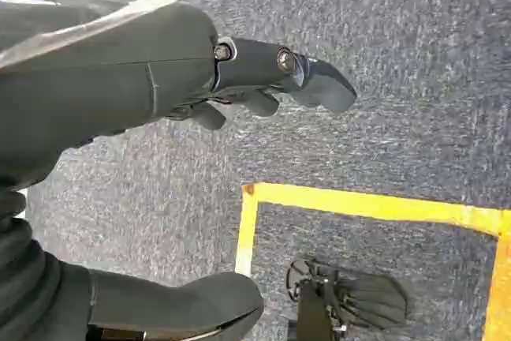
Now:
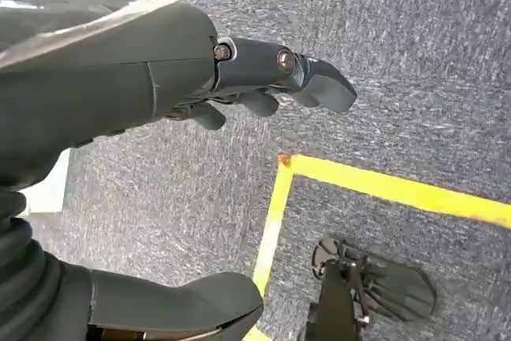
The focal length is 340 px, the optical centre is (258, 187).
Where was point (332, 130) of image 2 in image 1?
[289, 156]
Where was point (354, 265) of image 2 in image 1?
[327, 281]
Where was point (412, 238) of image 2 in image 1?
[376, 248]
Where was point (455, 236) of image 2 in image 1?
[414, 240]
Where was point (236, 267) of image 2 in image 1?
hidden
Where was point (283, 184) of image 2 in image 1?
[249, 213]
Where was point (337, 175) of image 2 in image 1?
[299, 197]
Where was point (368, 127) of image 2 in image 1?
[322, 149]
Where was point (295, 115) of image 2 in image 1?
[253, 146]
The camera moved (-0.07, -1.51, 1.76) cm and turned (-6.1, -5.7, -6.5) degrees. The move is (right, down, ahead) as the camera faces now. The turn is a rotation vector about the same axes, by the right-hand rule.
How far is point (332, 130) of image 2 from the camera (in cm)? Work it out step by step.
Same point in image 1: (289, 156)
Lens distortion: small
Without the rotation = (289, 156) rotated by (6.1, 5.7, 6.5) degrees = (330, 124)
Parallax in y = 124 − 130 = -6 px, too small to triangulate
Depth ≈ 67.3 cm
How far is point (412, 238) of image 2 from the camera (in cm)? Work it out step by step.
Same point in image 1: (376, 248)
Lens distortion: small
Without the rotation = (376, 248) rotated by (6.1, 5.7, 6.5) degrees = (407, 228)
Parallax in y = 228 − 238 = -10 px
Pixels from centre = 228 − 187 = 41 px
Depth = (focal length × move down − pixels from centre × move ahead) ÷ parallax = (340 × (-1.51) − 41 × 1.76) ÷ (-10) = (-513.4 − 72.16) ÷ (-10) = -585.56 ÷ (-10) = 58.6 cm
